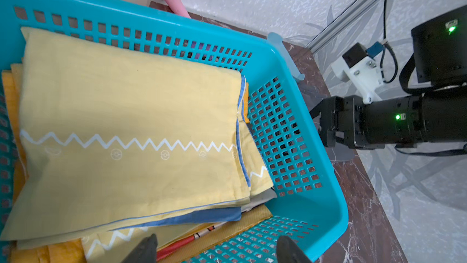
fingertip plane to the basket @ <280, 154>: 0.19 m
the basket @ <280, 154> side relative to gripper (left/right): right
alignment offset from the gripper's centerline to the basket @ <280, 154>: right by 0.10 m and down by 0.06 m
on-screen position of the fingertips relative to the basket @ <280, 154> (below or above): below
